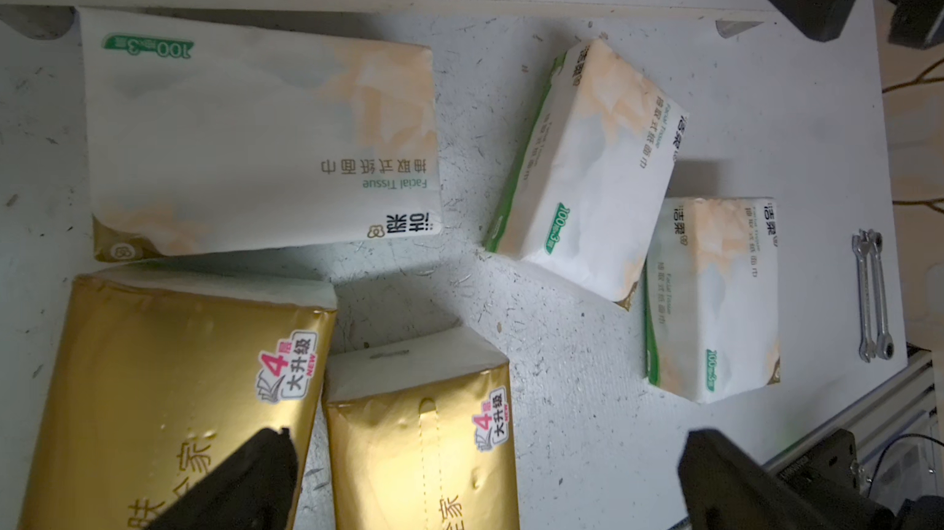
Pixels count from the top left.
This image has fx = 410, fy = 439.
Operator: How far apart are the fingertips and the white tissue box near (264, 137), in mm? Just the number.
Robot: 141
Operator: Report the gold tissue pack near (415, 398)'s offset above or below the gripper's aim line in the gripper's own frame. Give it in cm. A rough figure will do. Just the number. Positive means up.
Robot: -6
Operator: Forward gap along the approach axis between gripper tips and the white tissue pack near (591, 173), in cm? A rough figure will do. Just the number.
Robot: 16
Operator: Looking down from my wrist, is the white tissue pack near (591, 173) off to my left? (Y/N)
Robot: N
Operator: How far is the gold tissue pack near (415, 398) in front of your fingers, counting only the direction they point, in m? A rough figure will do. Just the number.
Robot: 0.06
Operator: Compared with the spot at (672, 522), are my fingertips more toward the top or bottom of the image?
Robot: top
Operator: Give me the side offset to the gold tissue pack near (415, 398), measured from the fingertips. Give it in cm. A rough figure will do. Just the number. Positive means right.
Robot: -3
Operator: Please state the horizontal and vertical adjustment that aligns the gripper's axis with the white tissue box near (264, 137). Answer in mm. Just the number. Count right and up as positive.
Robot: (-91, 40)
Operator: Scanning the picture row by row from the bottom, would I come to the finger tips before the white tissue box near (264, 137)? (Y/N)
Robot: Y
